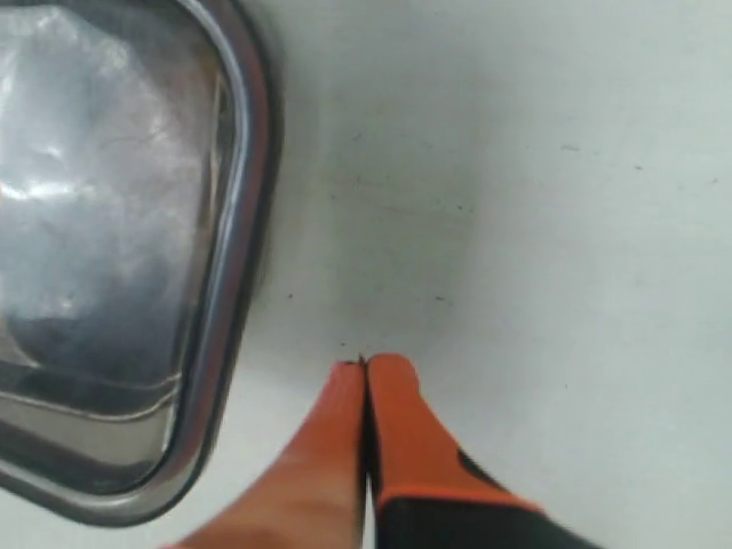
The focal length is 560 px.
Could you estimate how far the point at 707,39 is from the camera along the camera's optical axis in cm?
16.7

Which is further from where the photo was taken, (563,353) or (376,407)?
(563,353)

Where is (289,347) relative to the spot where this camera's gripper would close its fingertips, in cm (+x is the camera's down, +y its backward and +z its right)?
(0.5, -10.2, -3.1)

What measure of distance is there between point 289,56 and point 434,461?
0.16 m

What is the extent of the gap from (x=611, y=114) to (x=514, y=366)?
8.9 centimetres

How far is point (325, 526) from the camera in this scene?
6.3cm

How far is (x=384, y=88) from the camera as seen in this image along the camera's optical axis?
0.20 m

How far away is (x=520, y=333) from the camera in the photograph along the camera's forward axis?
0.20m

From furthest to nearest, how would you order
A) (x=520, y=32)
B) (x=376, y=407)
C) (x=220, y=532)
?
1. (x=520, y=32)
2. (x=376, y=407)
3. (x=220, y=532)

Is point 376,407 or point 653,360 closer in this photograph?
point 376,407

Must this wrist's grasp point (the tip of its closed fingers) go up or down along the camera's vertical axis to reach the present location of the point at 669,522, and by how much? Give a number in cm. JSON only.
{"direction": "down", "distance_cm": 5.9}

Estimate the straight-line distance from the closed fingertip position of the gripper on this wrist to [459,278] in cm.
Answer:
8.8

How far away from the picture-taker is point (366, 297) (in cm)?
20.9

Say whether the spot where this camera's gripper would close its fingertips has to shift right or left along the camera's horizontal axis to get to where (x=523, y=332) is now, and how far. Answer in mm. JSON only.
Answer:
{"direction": "right", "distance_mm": 54}

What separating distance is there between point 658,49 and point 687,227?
0.180 feet

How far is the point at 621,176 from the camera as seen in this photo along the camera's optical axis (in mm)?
179

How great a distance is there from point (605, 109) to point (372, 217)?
0.08 metres

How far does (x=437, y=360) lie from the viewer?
0.21m

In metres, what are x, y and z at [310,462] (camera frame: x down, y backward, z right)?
(0.030, -0.079, -0.007)

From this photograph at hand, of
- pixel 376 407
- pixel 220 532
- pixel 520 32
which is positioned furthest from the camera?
pixel 520 32

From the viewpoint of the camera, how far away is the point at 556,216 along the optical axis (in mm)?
186

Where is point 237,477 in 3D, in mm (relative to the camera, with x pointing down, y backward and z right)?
(96, -239, -53)

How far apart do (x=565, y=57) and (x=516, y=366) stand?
0.341 feet

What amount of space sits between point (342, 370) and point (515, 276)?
10.1 centimetres

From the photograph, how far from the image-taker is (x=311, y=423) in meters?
0.09

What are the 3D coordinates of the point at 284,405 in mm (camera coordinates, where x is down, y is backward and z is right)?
(63, -227, -32)

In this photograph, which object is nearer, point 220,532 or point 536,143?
point 220,532
